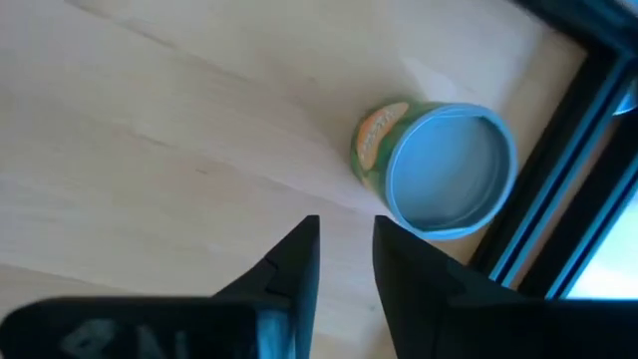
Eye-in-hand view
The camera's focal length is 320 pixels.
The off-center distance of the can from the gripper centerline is forty-three millimetres to the right.
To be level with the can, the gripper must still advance fifty millimetres.
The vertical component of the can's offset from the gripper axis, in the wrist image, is thirteen millimetres up.
